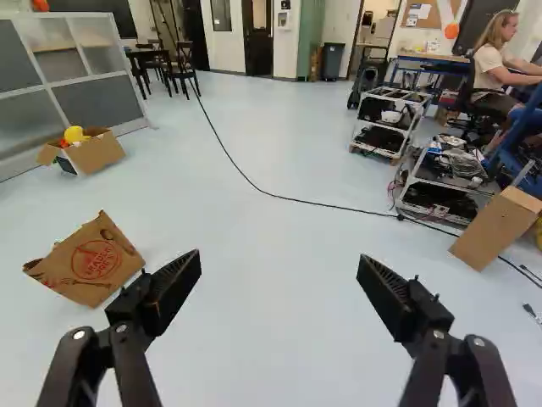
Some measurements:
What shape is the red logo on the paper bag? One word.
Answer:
Round
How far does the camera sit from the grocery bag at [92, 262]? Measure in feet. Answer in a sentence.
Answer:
The grocery bag at [92, 262] sits about 3.2 feet away.
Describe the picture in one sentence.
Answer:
Two black gripper fingers are in front of a pale floor with a brown paper bag, cardboard boxes, a long black cable and metal carts, while a person with long hair sits at the right.
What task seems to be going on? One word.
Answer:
Unclear
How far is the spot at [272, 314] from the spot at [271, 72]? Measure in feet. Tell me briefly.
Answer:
Close to 24.4 feet.
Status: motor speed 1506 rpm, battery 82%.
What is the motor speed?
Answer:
The motor speed is 1506 rpm.
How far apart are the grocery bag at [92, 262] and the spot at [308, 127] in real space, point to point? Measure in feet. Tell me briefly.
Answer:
Somewhere around 9.2 feet.
